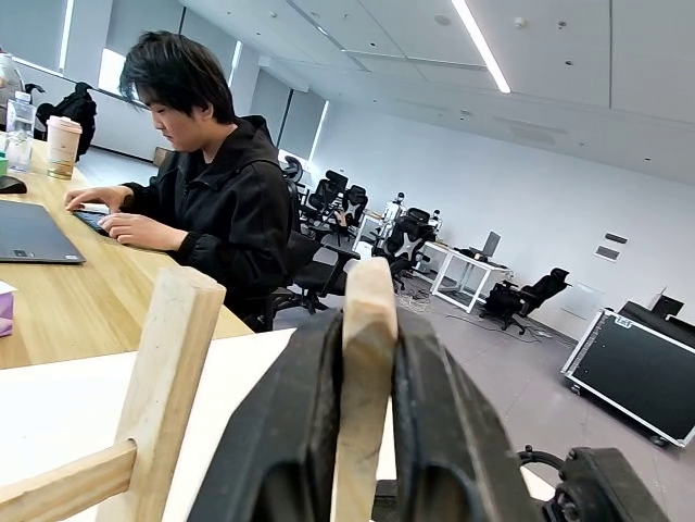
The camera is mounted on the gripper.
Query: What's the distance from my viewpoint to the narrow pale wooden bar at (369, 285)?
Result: 0.086 metres
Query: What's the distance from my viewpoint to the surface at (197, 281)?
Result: 0.172 metres
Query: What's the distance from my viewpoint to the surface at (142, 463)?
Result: 0.172 metres
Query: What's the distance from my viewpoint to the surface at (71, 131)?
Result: 1.052 metres
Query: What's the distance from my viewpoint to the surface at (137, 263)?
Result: 0.736 metres
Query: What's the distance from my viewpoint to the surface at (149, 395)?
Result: 0.173 metres
